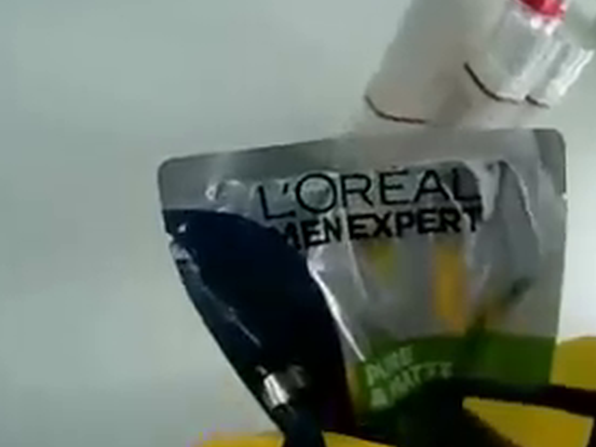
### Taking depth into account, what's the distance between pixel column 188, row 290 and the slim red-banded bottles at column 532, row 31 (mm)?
Approximately 180mm.

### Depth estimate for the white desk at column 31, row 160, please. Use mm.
The camera is 194mm from the white desk at column 31, row 160.

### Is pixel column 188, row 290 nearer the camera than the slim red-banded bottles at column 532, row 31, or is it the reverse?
It's pixel column 188, row 290.

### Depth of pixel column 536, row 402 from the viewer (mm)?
Somewhere near 120mm.

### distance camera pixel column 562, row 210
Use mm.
Roughly 116mm from the viewpoint.

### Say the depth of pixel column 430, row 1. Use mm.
Pixel column 430, row 1 sits about 184mm away.

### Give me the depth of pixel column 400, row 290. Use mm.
It's 128mm away.

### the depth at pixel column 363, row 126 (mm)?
About 250mm from the camera.

